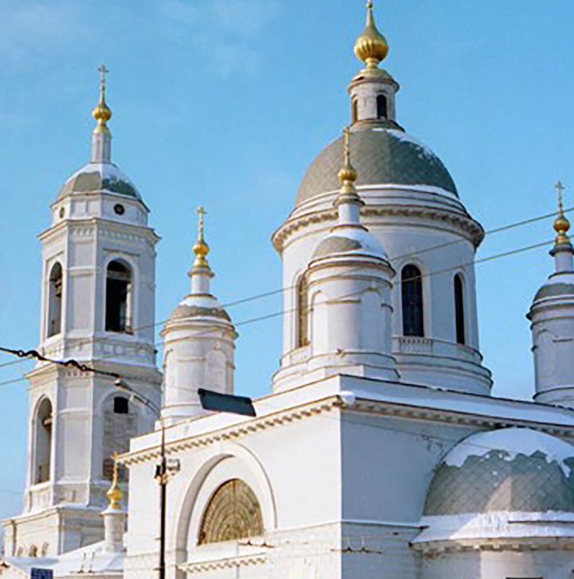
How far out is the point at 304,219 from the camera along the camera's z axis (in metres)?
40.6

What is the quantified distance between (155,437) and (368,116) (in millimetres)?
11976

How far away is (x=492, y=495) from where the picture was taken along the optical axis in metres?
32.4

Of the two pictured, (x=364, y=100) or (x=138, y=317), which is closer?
(x=364, y=100)

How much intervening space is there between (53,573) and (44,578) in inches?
55.5

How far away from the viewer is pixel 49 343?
185ft

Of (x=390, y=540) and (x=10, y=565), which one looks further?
(x=10, y=565)

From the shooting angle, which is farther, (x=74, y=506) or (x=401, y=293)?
(x=74, y=506)

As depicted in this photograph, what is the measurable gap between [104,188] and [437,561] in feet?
97.5

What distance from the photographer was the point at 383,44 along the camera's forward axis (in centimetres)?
4298

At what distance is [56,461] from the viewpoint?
5508 centimetres

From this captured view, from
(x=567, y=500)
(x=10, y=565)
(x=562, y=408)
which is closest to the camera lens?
(x=567, y=500)

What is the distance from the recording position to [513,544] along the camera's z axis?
3149 centimetres

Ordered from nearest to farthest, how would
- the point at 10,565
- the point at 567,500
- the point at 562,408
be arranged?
the point at 567,500, the point at 562,408, the point at 10,565

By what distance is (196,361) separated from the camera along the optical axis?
42.9 metres

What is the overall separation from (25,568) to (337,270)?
21678 mm

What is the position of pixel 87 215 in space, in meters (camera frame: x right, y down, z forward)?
(-8.32, -3.08, 57.12)

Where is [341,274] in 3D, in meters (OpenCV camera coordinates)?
(1.41, -0.38, 35.12)

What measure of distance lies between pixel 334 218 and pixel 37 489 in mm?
22640

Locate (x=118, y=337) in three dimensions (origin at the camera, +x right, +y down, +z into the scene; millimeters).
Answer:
(-6926, 1983, 56059)

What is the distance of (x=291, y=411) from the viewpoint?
3441 cm

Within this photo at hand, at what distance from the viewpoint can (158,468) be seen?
107ft

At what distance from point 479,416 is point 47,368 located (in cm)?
2483
